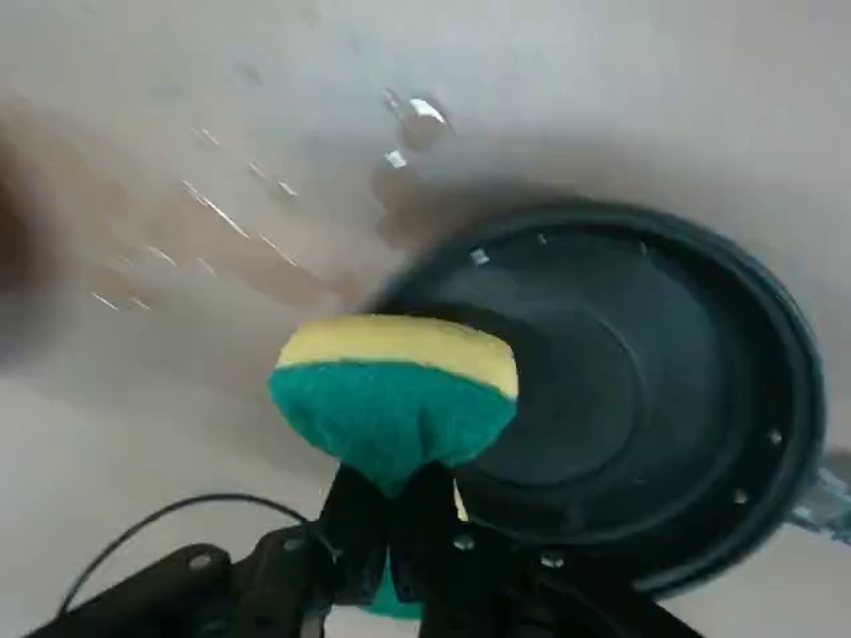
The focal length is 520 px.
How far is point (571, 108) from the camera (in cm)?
16.5
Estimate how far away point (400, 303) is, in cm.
18.2
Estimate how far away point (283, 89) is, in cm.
17.7
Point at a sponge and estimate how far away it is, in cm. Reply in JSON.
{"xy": [396, 395], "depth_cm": 13.6}
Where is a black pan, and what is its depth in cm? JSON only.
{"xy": [660, 445], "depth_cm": 20.1}
